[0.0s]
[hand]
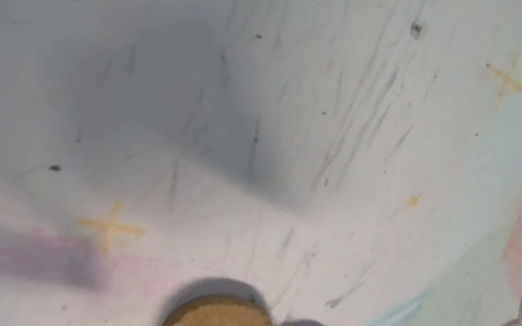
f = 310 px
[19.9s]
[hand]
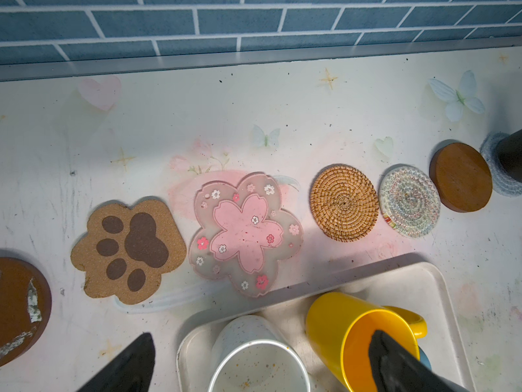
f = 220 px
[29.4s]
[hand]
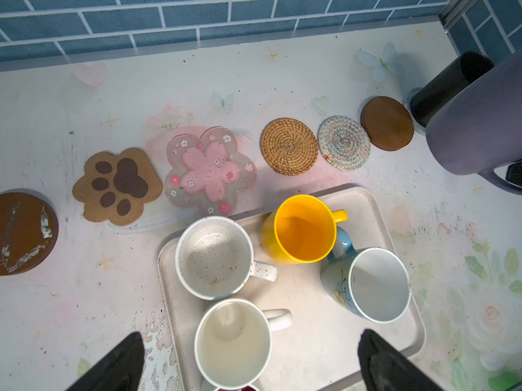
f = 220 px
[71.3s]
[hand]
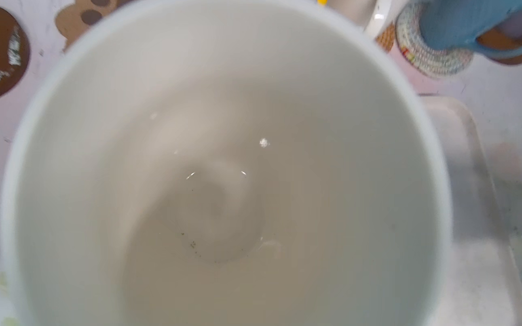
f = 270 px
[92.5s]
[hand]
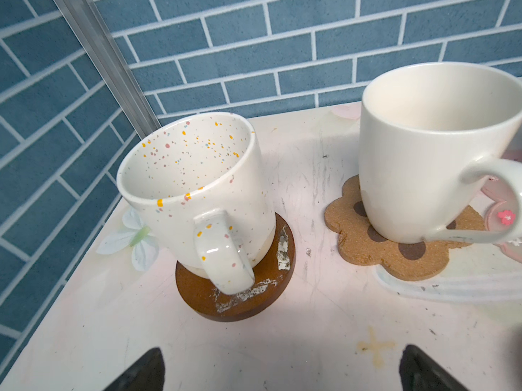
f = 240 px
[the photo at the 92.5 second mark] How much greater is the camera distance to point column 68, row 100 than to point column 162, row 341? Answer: 17.7 cm
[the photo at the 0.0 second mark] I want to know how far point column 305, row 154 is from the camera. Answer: 13.2 cm
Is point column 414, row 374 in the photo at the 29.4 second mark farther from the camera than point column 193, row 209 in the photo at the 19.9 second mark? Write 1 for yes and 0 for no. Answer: 0
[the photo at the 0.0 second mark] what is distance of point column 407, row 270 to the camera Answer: 15.9 cm
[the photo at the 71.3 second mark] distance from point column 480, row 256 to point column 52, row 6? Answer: 54.6 cm
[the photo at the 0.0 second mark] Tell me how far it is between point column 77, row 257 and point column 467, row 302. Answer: 19.7 cm
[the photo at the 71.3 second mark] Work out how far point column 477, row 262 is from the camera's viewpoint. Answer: 33.0 cm
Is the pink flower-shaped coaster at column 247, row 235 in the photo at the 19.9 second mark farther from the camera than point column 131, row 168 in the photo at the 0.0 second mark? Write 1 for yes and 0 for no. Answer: 1
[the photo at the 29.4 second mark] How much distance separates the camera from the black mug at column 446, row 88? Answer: 40.9 cm
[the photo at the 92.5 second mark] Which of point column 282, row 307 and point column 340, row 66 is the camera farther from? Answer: point column 340, row 66
